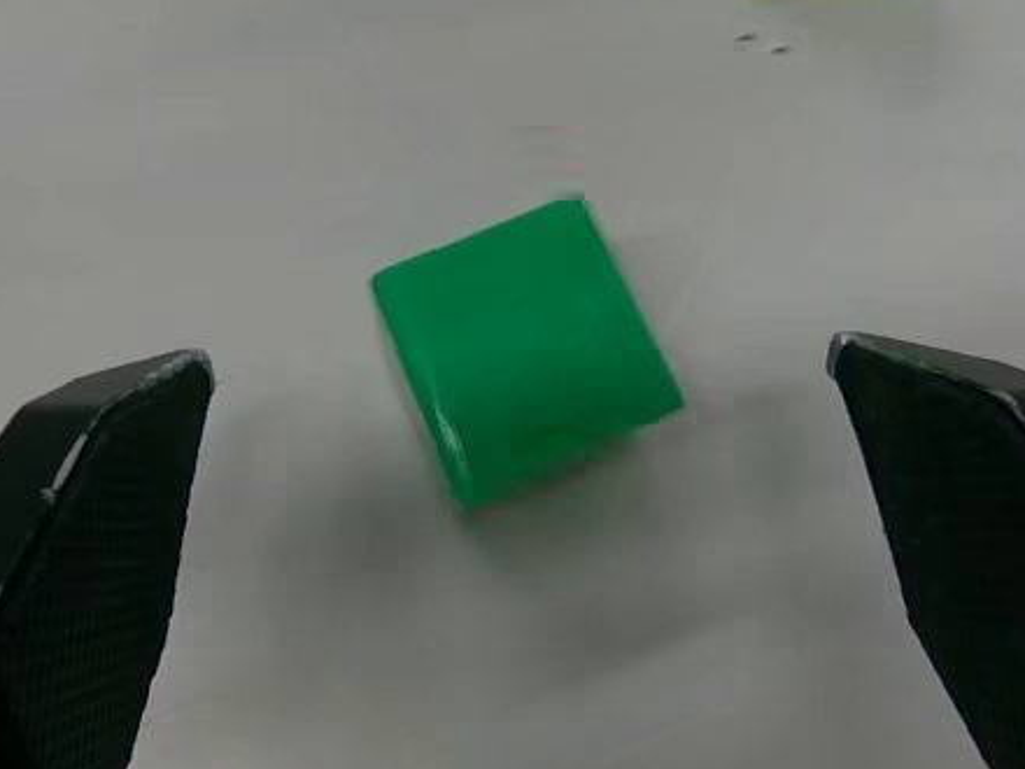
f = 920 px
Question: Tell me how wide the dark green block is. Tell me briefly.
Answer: I'd say 2.9 centimetres.

